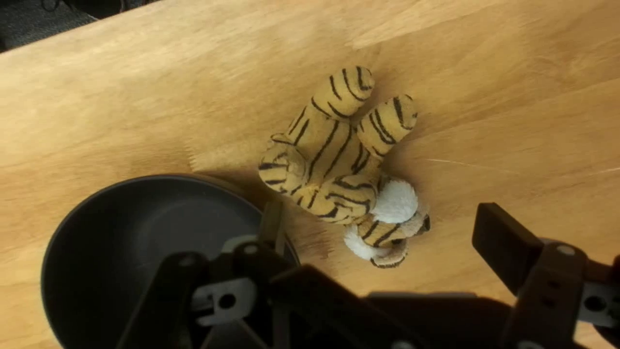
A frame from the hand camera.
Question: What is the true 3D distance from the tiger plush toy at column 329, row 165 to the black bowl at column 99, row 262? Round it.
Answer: 19 centimetres

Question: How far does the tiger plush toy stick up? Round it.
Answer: 10 centimetres

